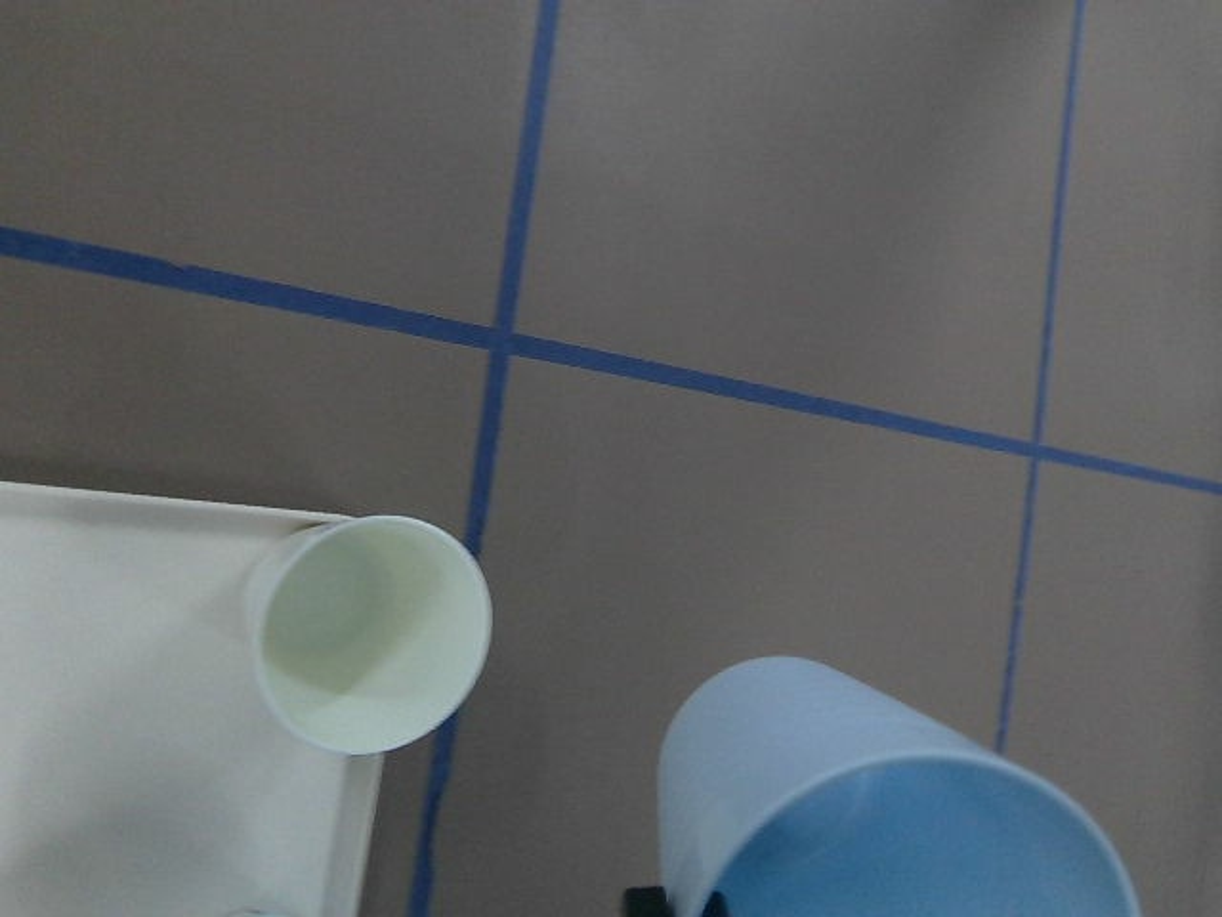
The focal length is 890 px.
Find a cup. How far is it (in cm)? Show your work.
Position in the image: (367, 610)
Opposite edges: (355, 520), (389, 747)
Apparent size = √((389 − 355)² + (747 − 520)²) = 230 px
Actual size ≈ 9.1 cm
Depth = focal length × actual size / apparent size = 890 × 9.1 / 230 = 35.2 cm
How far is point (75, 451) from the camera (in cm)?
32.9
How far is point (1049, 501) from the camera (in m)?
0.632
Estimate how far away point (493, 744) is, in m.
0.446
